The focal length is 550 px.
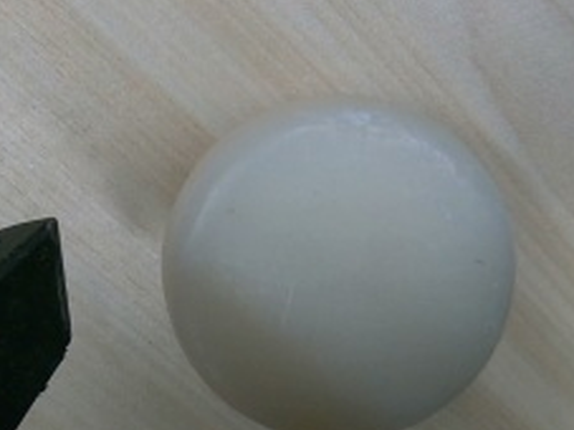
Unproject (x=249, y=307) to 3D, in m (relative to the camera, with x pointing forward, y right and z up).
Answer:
(0.096, -0.007, -0.016)

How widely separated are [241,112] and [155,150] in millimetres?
22

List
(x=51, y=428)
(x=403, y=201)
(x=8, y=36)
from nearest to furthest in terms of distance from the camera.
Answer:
(x=403, y=201)
(x=8, y=36)
(x=51, y=428)

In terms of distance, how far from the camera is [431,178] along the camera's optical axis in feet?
0.307

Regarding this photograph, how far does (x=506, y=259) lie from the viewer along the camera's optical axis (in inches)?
3.89

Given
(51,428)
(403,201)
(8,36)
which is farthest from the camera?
(51,428)

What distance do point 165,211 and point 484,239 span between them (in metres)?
0.072

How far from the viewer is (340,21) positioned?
0.122 meters

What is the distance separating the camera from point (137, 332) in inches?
5.38

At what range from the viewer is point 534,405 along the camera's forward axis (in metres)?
0.146

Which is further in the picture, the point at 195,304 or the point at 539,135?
the point at 539,135

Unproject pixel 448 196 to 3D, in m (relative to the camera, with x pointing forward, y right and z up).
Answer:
(0.094, 0.028, 0.003)

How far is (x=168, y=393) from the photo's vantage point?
0.462 ft

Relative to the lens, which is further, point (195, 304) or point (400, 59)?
point (400, 59)

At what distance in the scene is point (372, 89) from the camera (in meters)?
0.126

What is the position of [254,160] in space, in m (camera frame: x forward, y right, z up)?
(0.093, -0.006, 0.009)

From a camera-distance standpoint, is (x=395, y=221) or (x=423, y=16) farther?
(x=423, y=16)

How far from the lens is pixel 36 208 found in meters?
0.128

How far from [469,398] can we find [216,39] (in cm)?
11.1

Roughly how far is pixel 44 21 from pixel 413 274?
0.095 metres

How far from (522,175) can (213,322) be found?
0.272 feet

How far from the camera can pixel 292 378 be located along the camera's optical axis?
0.321ft
